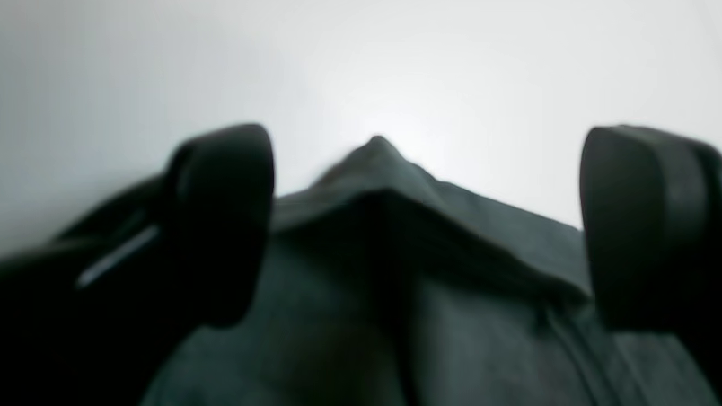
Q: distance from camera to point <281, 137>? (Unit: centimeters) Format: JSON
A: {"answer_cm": 15.3}
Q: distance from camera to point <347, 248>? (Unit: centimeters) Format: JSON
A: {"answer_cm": 13.3}
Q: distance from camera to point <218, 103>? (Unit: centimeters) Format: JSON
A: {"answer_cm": 15.0}
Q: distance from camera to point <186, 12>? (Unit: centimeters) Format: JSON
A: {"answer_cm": 15.3}
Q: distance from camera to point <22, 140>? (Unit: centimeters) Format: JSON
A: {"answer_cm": 13.3}
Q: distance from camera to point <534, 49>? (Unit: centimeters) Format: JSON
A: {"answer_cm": 19.6}
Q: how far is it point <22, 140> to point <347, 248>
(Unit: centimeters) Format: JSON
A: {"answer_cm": 8.4}
